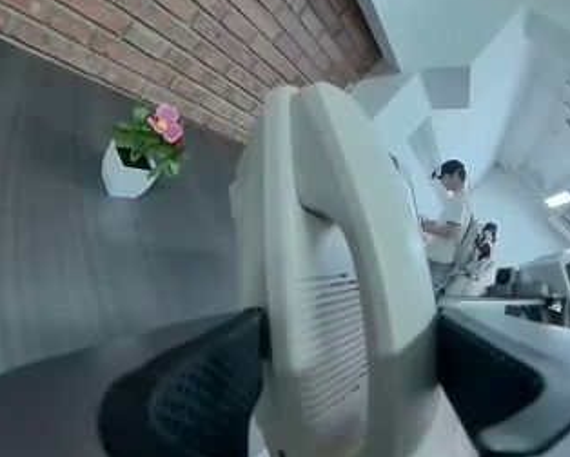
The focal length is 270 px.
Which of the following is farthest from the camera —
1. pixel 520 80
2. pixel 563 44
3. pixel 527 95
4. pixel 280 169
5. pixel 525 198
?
pixel 525 198

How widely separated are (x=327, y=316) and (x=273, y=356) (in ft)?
0.092

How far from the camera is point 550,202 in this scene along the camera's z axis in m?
3.405

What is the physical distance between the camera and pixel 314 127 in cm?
10.3

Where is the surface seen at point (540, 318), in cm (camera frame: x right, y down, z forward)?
(23.2, 9.9, 19.1)

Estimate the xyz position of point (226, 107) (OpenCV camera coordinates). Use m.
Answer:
(-0.207, -0.391, 0.861)

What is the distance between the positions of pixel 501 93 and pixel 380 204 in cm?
287.5

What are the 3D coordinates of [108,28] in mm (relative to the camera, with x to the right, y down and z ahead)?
(-437, -432, 499)

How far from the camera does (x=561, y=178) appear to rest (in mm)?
3084

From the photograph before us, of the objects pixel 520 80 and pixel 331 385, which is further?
pixel 520 80

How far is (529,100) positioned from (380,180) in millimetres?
3943

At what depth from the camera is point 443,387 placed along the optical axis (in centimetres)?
9.7

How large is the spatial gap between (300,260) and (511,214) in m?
6.062

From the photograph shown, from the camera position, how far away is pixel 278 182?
4.43 inches

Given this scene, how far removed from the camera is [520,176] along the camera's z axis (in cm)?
412.7

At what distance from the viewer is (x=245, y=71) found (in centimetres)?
78.4

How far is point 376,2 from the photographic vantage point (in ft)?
2.038

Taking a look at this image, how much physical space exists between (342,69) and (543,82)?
2.776 m

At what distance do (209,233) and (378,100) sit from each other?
0.893 metres

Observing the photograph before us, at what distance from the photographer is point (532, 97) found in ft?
7.135

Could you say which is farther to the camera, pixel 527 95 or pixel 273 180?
pixel 527 95

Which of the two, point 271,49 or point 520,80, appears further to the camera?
point 520,80

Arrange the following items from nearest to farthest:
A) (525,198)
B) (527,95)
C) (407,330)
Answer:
1. (407,330)
2. (527,95)
3. (525,198)
